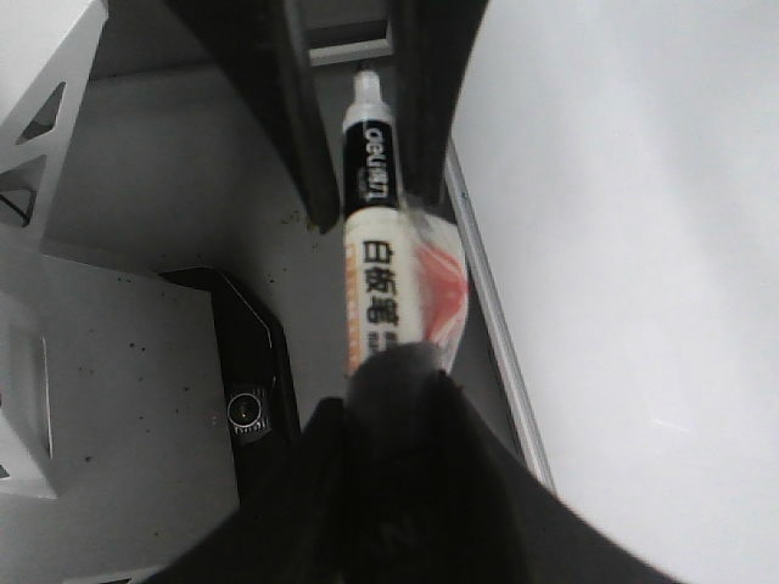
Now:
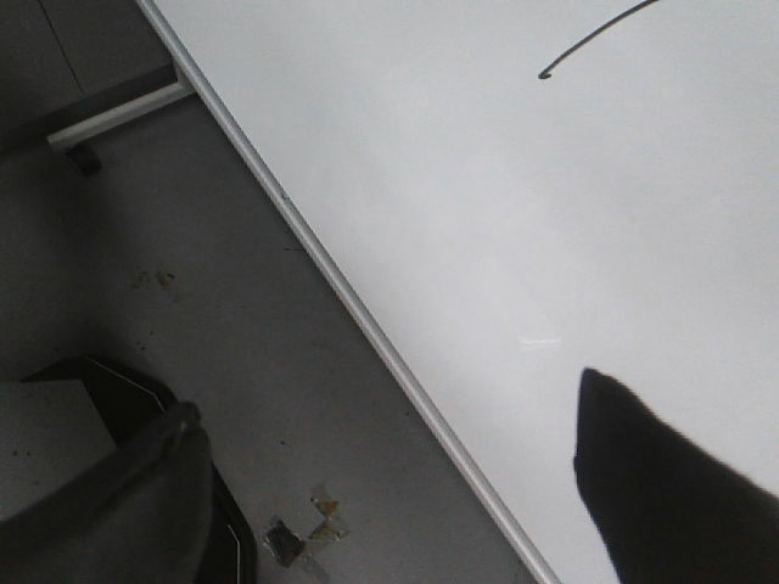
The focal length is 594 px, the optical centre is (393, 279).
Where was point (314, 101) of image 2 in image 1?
[535, 102]
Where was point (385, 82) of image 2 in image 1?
[629, 104]
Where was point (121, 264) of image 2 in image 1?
[278, 196]
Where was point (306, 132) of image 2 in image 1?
[513, 132]
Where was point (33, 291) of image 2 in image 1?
[197, 195]
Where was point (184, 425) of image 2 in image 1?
on the gripper
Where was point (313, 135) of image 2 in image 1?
[520, 139]
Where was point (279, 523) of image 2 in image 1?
hidden
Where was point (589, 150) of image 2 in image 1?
out of view
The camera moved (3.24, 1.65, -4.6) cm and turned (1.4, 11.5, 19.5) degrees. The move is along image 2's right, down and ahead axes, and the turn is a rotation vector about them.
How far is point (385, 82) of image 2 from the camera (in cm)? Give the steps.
Same point in image 1: (629, 104)
Lens distortion: small
Without the rotation = (629, 104) rotated by (-1.4, -11.5, -19.5) degrees = (436, 82)
Shift in x = 436 − 385 = 51 px
Pixels from centre = 436 − 393 = 43 px
Depth = (focal length × move right − pixels from centre × move ahead) / shift = (594 × 3.24 − 43 × (-4.6)) / 51 = (1924.56 − (-197.8)) / 51 = 2122.36 / 51 = 41.6 cm
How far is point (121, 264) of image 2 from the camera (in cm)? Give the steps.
Same point in image 1: (278, 196)
Lens distortion: small
Without the rotation = (278, 196) rotated by (-1.4, -11.5, -19.5) degrees = (130, 272)
Shift in x = 130 − 121 = 9 px, too small to triangulate
Estimated depth ≈ 109.2 cm
